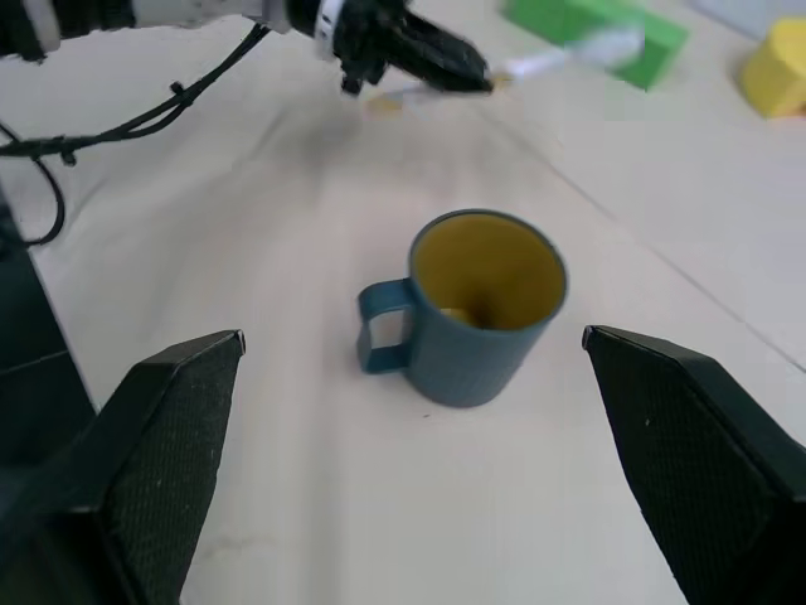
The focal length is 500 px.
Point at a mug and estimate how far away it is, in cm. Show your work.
Location: (469, 305)
Edges: (407, 376), (518, 219)
Size in the image = √((518 - 407)² + (376 - 219)²) = 192 px
Actual size ≈ 11.0 cm
Depth = focal length · actual size / size in the image = 500 · 11.0 / 192 = 28.6 cm
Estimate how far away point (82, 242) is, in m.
0.35
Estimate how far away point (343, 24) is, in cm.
29.7
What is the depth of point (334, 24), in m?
0.30
